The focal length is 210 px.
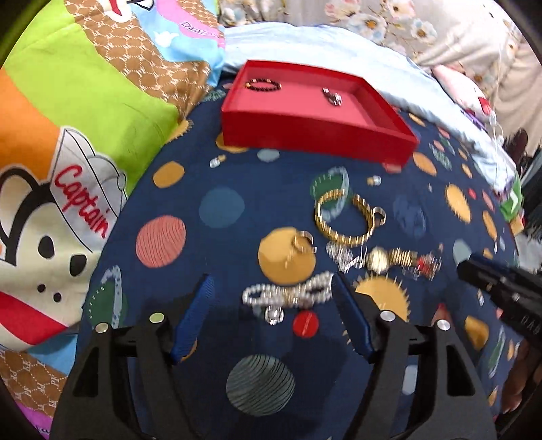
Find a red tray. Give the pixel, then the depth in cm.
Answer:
(315, 134), 21.1 cm

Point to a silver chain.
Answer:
(342, 254)

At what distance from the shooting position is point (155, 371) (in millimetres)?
44

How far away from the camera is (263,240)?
17.1cm

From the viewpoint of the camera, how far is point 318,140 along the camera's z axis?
218 mm

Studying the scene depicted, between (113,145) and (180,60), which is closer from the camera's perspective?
(113,145)

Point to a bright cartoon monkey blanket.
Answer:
(68, 152)

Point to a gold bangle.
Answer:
(342, 217)

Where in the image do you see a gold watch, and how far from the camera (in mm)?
(383, 259), 168 mm

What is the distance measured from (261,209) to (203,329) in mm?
113

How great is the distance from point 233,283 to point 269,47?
56.1 cm

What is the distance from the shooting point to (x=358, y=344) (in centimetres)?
6.8

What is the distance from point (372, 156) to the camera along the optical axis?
23.2 centimetres

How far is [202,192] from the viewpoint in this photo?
19.3cm

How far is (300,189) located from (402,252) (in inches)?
4.79

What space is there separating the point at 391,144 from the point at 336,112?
0.445 feet

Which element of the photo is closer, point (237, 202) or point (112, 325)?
point (112, 325)

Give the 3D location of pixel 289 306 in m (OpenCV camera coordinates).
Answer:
(0.014, 0.063, 0.143)

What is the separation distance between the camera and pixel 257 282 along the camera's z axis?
0.152 metres

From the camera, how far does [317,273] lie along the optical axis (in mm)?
159

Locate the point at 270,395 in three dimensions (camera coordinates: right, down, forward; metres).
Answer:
(0.000, 0.121, 0.106)

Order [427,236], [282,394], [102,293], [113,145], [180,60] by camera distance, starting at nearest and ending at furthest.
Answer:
[282,394]
[102,293]
[113,145]
[427,236]
[180,60]

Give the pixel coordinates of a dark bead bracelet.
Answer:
(263,84)
